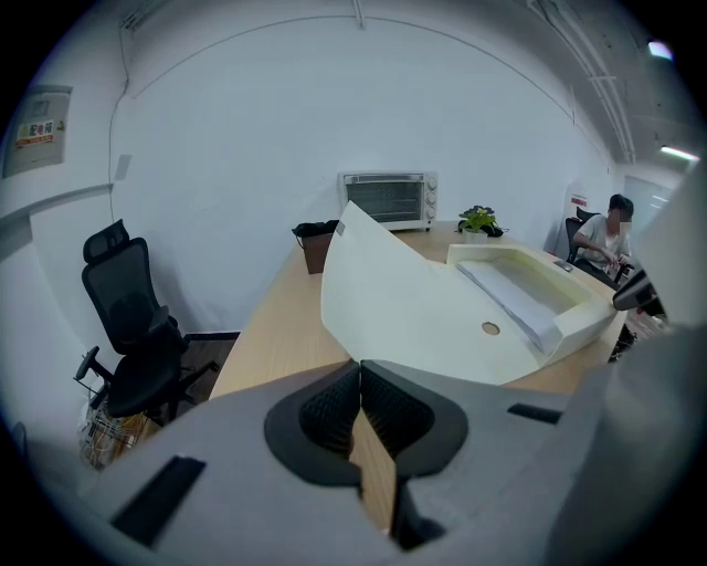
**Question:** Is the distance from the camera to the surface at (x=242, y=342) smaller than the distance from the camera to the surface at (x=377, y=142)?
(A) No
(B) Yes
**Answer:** (B) Yes

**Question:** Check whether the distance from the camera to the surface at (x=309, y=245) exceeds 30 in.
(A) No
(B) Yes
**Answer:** (A) No

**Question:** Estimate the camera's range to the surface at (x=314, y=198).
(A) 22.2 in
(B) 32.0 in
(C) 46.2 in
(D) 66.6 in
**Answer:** (B) 32.0 in

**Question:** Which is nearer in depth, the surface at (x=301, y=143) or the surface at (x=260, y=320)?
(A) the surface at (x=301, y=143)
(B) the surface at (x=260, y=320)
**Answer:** (B) the surface at (x=260, y=320)

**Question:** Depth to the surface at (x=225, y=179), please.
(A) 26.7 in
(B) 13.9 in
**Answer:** (A) 26.7 in

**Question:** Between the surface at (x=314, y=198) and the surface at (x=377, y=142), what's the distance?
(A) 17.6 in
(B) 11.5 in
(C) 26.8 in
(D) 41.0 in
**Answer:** (A) 17.6 in

